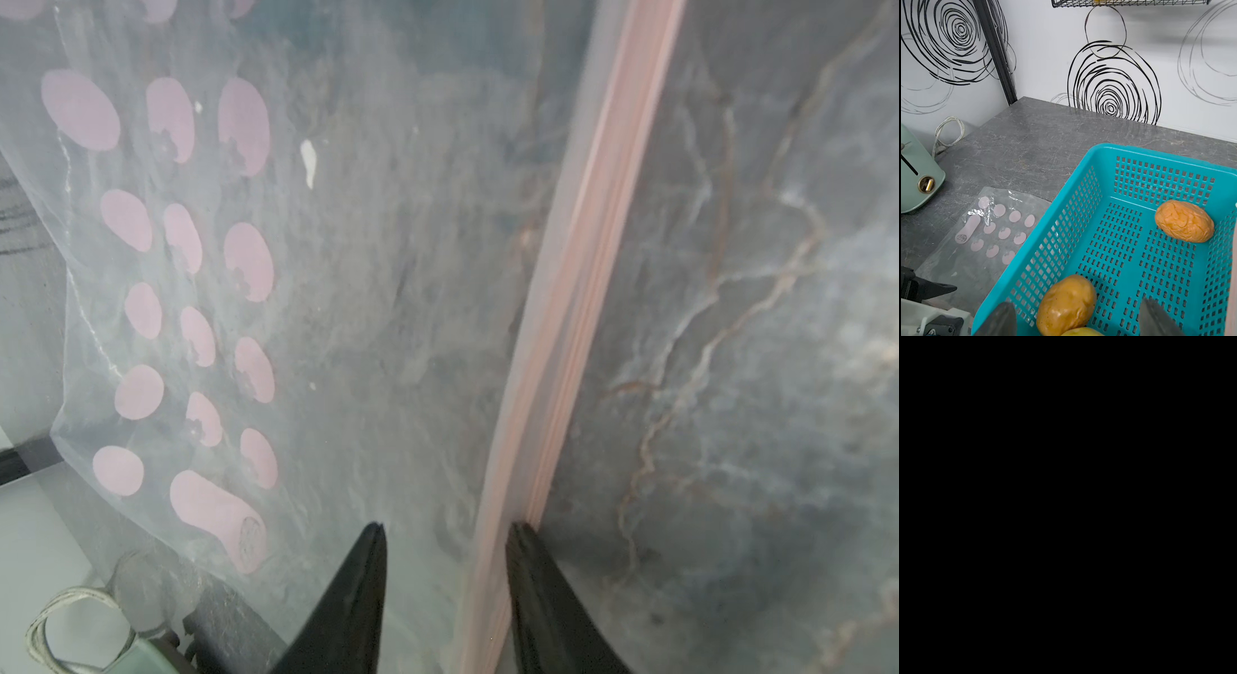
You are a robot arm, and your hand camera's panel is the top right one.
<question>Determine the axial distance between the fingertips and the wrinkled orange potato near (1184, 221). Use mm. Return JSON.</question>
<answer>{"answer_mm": 230}</answer>
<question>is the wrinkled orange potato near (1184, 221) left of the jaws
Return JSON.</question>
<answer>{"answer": false}</answer>
